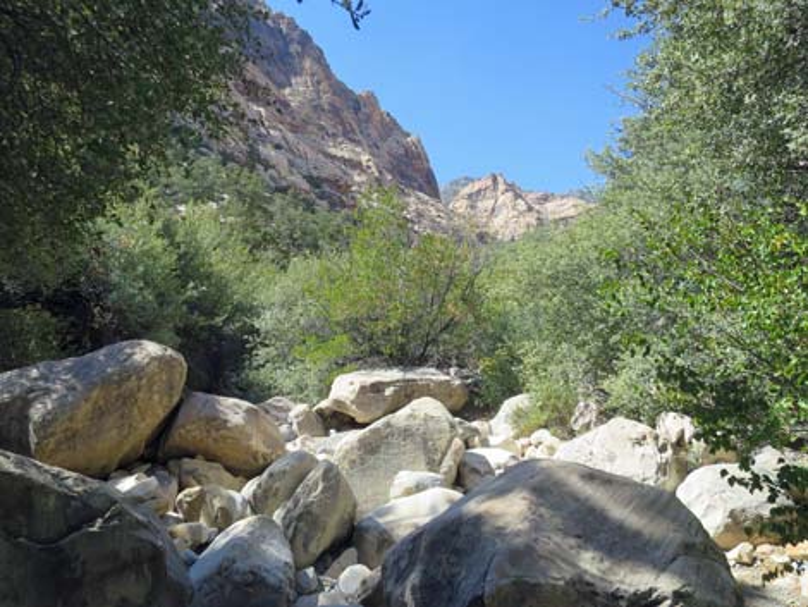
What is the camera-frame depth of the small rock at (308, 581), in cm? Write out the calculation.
Edges: (303, 568), (311, 594)
Actual size across the line of sight ≈ 25.2 cm
Size in the image = sqrt((311 - 303)^2 + (594 - 568)^2) = 27 px
Focal length ≈ 690 px
Depth = focal length * actual size / size in the image = 690 * 25.2 / 27 = 644.0 cm
